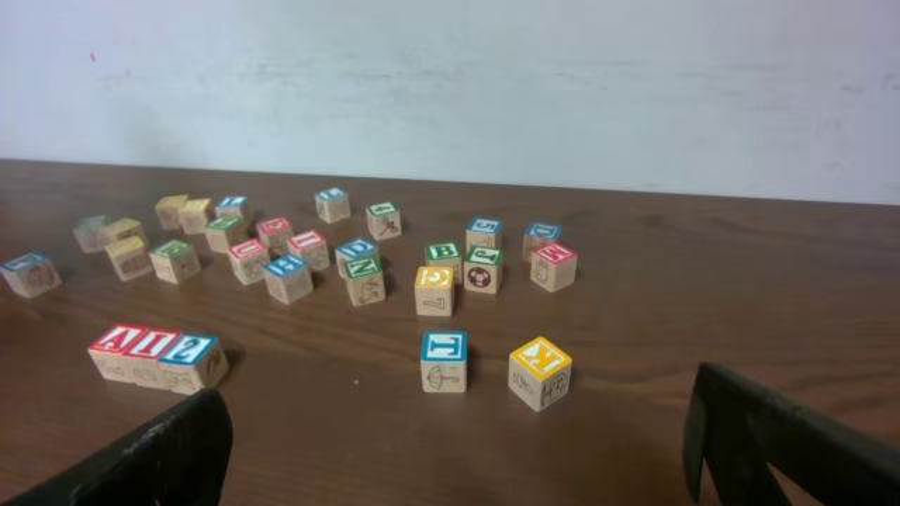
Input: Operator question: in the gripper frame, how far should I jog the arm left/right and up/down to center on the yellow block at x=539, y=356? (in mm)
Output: 60 mm to the right and 116 mm down
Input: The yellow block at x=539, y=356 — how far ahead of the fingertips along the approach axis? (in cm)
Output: 17.2 cm
